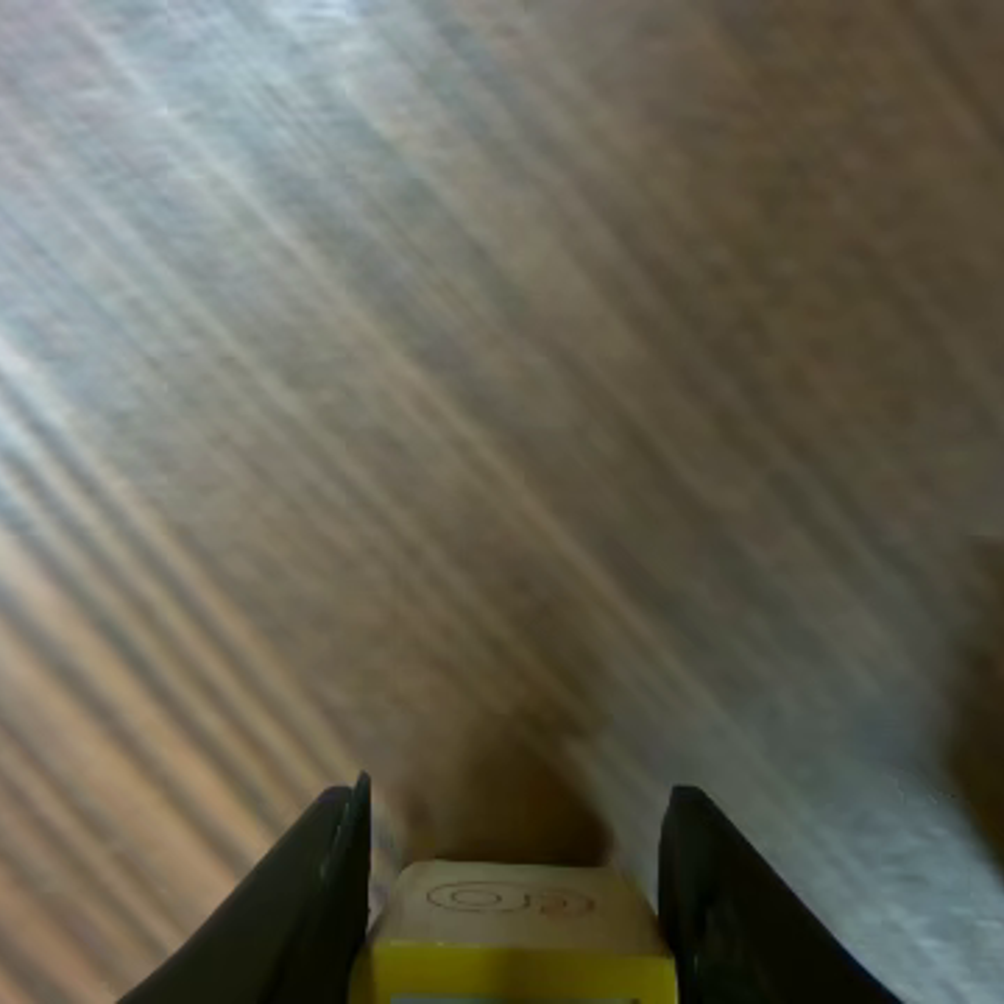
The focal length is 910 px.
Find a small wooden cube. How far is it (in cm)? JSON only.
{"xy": [497, 932], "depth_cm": 8.4}
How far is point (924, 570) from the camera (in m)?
0.11
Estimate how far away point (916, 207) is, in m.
0.10
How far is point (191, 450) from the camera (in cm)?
10.6
